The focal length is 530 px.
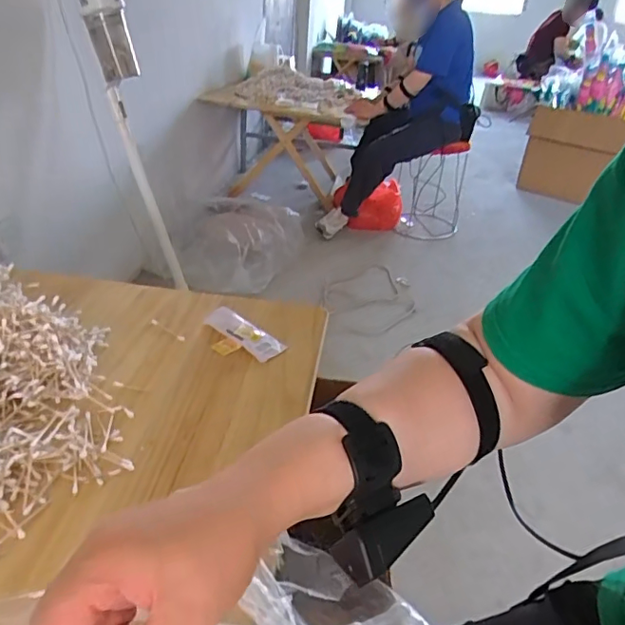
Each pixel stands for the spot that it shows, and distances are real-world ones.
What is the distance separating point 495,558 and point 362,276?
1.213 meters

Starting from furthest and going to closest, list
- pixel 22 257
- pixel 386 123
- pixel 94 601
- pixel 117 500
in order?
pixel 386 123
pixel 22 257
pixel 117 500
pixel 94 601

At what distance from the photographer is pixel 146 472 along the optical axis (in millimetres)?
551

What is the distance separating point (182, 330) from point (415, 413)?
0.499 metres

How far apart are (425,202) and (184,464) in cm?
232.9

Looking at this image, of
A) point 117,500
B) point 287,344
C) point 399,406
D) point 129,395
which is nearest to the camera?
point 399,406

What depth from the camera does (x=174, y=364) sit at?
71.7 centimetres

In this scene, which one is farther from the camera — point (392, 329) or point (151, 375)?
point (392, 329)

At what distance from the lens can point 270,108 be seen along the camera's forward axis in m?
2.375

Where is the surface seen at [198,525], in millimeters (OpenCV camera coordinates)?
(-56, 105, 261)

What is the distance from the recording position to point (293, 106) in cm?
242.5

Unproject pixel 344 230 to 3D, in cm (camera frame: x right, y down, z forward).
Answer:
(15.3, -39.4, 253.0)

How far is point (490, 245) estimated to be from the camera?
2435 millimetres

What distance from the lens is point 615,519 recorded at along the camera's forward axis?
1.101 m

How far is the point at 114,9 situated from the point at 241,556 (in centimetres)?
133.1

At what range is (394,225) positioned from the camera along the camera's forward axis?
2.654 m

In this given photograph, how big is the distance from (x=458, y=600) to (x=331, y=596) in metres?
0.687

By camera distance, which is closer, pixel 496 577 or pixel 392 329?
pixel 496 577

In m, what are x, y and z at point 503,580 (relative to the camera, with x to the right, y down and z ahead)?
(0.362, 0.508, 0.998)

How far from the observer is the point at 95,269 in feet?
6.253

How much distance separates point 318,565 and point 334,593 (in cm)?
3.5

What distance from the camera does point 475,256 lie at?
2.345 m

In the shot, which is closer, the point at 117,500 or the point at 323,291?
the point at 117,500
